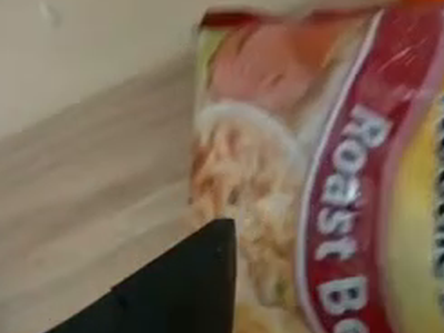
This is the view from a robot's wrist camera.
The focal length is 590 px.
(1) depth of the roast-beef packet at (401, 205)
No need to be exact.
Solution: I'd say 0.12 meters.
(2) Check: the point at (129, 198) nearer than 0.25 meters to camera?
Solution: Yes.
